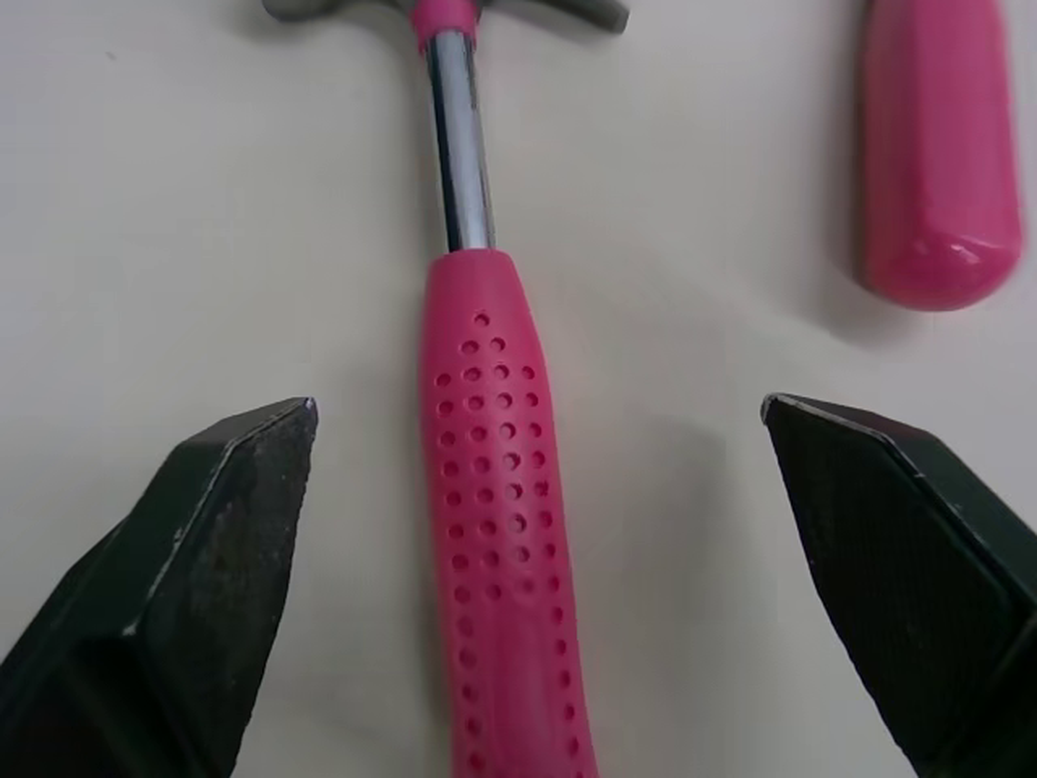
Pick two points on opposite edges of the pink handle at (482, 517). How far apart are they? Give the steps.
True span ~ 2.0 cm
Endpoints: (432, 522), (563, 510)
Span in the image = sqrt((563 - 432)**2 + (522 - 510)**2) = 132 px
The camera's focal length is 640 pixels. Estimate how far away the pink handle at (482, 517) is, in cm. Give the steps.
Depth = focal length * true span / span in the image = 640 * 2.0 / 132 = 9.7 cm
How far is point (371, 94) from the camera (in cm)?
11.8
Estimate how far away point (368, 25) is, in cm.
12.1
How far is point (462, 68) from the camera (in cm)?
11.1
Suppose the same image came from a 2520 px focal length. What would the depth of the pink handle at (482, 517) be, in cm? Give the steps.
Depth = focal length * true span / span in the image = 2520 * 2.0 / 132 = 38.2 cm
